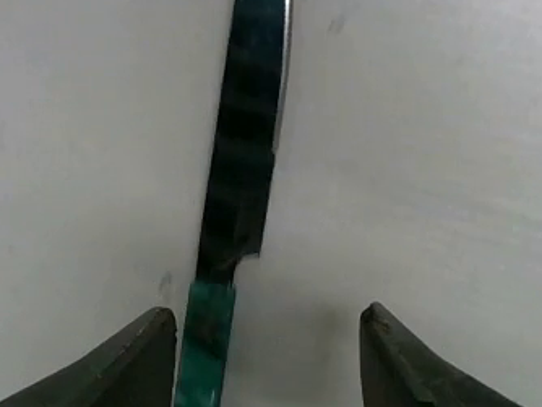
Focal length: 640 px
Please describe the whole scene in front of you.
A knife lies on a plain, light grey surface, with its dark blade toward the top of the view and its teal handle toward the bottom. My two dark gripper fingers reach in from the bottom, one on the left and one on the right. Nothing else is on the surface apart from a few faint smudges.

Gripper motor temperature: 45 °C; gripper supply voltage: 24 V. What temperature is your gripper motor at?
My gripper motor is at 45 °C.

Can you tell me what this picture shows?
It shows a dark-bladed knife with a teal handle lying on a pale surface, with the tips of my gripper at the bottom of the view.

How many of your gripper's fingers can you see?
I can see two gripper fingers.

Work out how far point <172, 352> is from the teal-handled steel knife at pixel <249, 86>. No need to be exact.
Going straight from point <172, 352> to the teal-handled steel knife at pixel <249, 86> covers 3 inches.

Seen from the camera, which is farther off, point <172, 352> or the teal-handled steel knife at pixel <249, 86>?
Comparing point <172, 352> with the teal-handled steel knife at pixel <249, 86>, the object at greater depth is the teal-handled steel knife at pixel <249, 86>.

